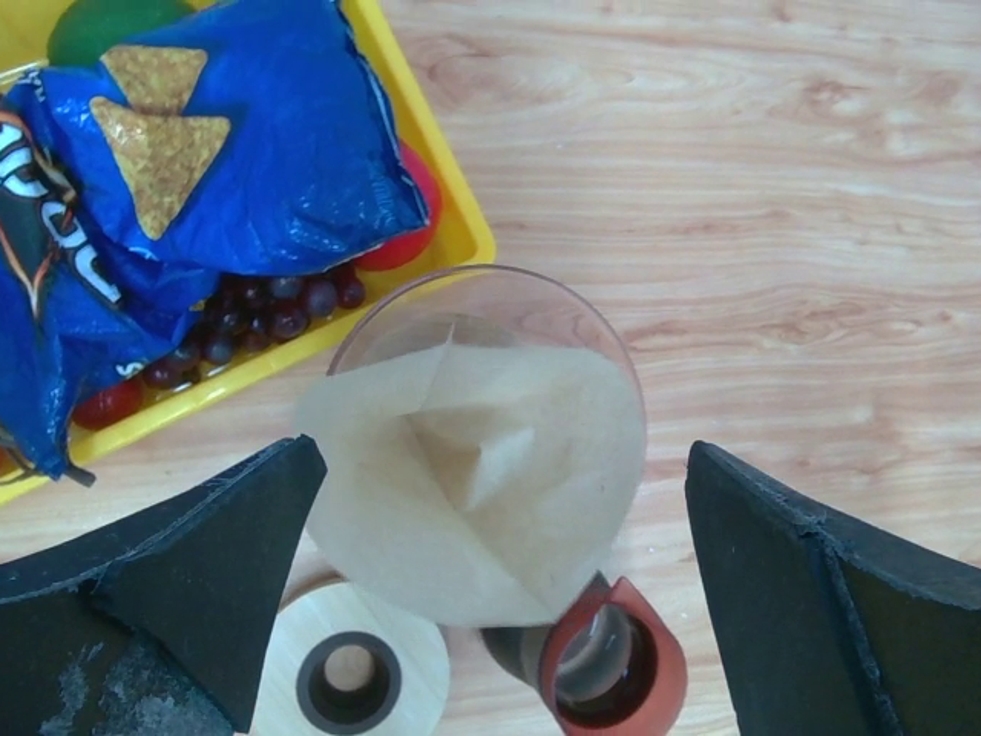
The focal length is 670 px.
The distance between the lens and the thin tan paper coffee filter at pixel (x=482, y=436) is 7 inches.
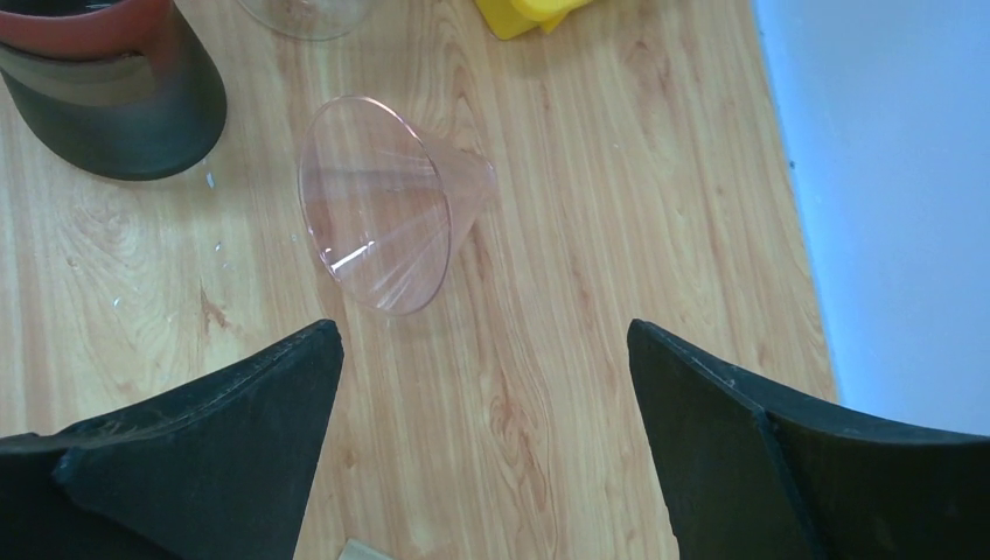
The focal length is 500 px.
The distance between the lens and the yellow tray at pixel (x=514, y=23) is 13 inches.
